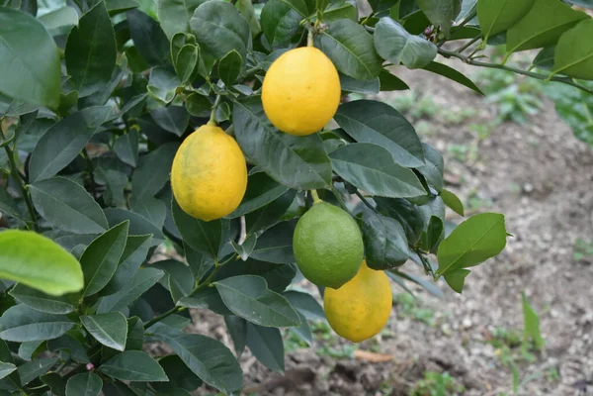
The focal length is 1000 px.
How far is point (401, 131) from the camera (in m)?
0.889
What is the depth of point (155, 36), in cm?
107.0
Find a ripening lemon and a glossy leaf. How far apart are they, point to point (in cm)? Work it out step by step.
Ripening lemon: at (209, 174), depth ≈ 76.8 cm
Glossy leaf: at (280, 148), depth ≈ 79.0 cm
Gap across the image ≈ 5.8 cm
Depth gap = 79.0 - 76.8 = 2.2 cm
Total distance = √(gap across the image² + depth gap²) = √(5.8² + 2.2²) = 6.2 cm
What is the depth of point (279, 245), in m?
0.935
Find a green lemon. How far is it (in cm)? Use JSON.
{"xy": [328, 246], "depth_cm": 80.5}
